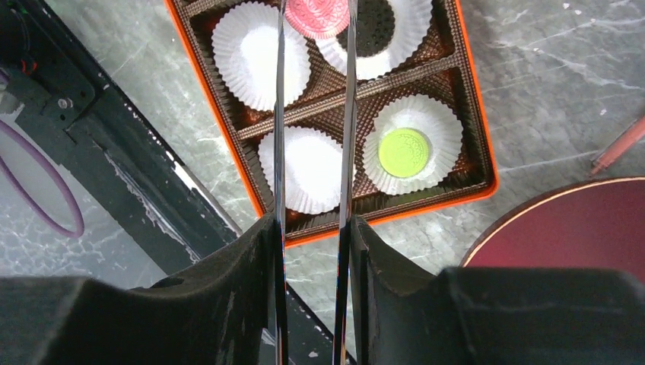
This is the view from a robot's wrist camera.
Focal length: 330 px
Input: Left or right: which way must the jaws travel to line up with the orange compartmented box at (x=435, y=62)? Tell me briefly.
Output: Right, I think.
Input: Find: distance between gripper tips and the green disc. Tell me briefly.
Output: About 172 millimetres.
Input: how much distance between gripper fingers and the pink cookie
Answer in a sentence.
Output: I estimate 129 millimetres.
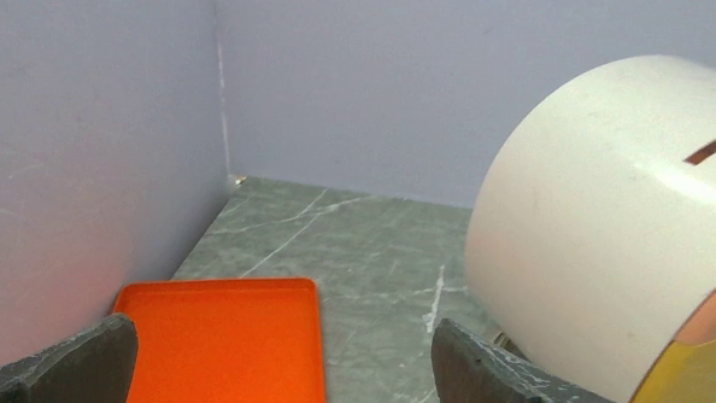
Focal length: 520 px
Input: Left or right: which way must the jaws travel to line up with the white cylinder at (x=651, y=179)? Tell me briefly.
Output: Right, I think.
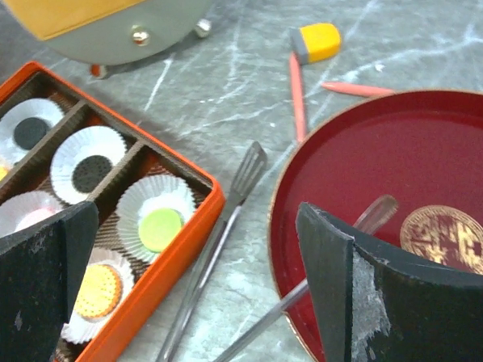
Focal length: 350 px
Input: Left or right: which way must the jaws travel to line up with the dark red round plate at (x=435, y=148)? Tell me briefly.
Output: Right, I think.
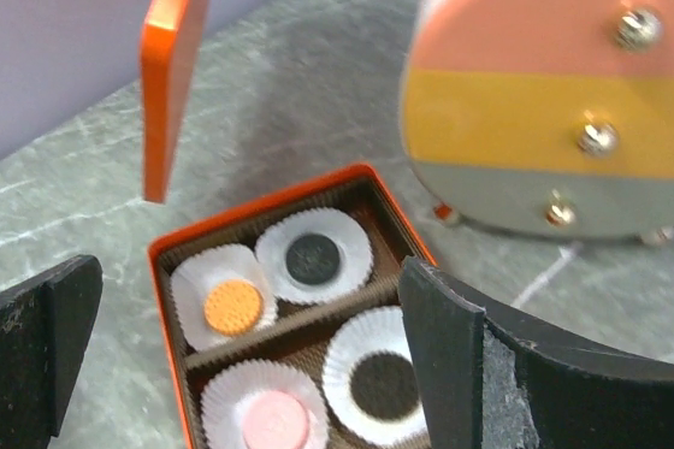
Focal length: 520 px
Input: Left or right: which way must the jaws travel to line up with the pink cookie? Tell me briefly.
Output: Right, I think.
